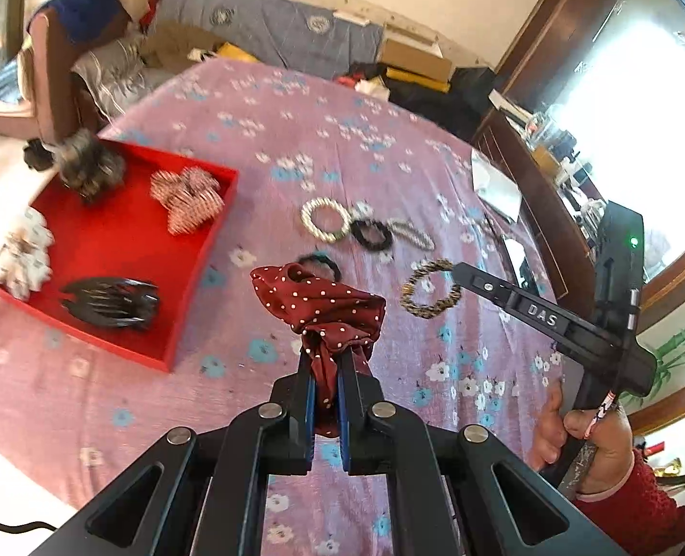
Of the point at <474, 429> and the point at <210, 343>, the more remote from the camera is the point at <210, 343>.
Of the point at <327, 432> and the point at <112, 392>, the more remote from the camera is the point at <112, 392>.
Of the point at <369, 146> and the point at <471, 111>, the more remote from the camera is the point at <471, 111>.
The vector from the point at <210, 343> to the point at <80, 350> has a length of 0.129 m.
The point at <80, 350> sits 0.179 m from the camera.
